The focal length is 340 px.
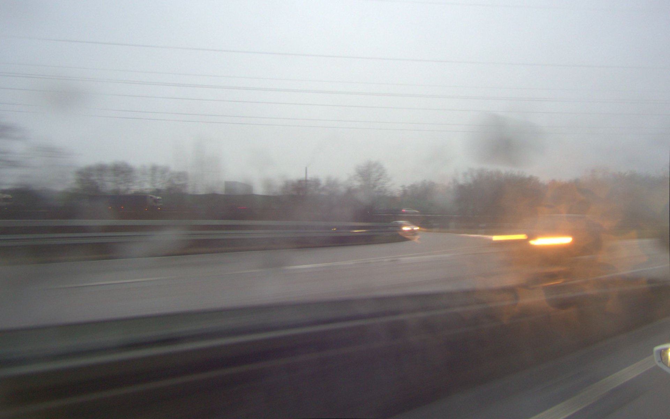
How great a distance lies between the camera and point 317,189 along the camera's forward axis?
25.3 meters

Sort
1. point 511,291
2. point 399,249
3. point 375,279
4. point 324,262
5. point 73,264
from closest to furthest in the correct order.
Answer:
point 511,291 < point 375,279 < point 324,262 < point 73,264 < point 399,249

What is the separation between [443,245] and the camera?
13.9 metres

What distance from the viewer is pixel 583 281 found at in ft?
19.5

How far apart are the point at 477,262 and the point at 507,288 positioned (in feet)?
17.8

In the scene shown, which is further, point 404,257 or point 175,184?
point 175,184

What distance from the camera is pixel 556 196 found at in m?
48.9

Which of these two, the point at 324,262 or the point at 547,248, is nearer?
the point at 324,262

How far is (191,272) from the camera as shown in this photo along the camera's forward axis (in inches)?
316

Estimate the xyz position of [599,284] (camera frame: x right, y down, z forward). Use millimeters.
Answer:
(4596, 1213, 6034)

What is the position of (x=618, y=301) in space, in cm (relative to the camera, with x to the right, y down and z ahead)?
(441, 135, 540)

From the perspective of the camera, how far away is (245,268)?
27.2ft

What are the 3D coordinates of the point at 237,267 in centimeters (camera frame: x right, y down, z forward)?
(-256, 137, 883)

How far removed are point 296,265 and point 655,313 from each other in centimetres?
710

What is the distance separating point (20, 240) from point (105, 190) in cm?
497

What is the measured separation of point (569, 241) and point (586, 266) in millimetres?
4425

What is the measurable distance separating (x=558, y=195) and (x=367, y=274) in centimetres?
5118

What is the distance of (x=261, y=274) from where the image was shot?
766cm

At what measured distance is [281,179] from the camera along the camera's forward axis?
34.9 metres

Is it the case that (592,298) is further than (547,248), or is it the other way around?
(547,248)

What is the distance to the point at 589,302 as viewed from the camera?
5021 mm

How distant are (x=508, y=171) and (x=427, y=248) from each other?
9184 mm

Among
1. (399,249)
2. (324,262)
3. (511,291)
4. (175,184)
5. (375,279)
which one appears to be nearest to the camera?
(511,291)
